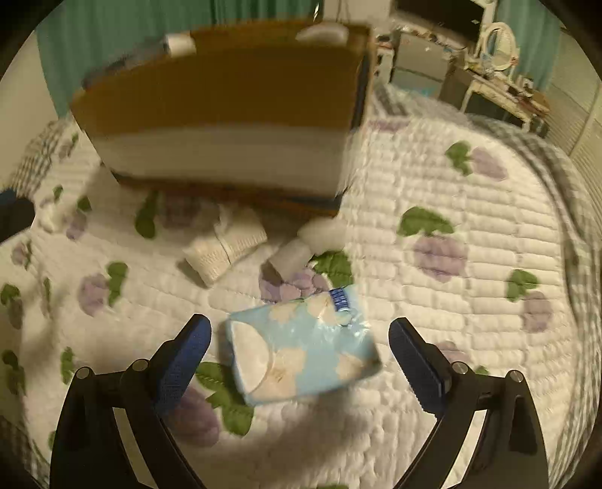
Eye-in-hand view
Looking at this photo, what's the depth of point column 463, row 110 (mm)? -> 1160 mm
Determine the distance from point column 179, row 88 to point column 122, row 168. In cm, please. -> 10.1 cm
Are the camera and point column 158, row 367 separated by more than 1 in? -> Yes
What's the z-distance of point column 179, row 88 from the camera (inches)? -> 3.0 in
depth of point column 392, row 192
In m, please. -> 0.175 m
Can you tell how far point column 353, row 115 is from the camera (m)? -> 0.081 m
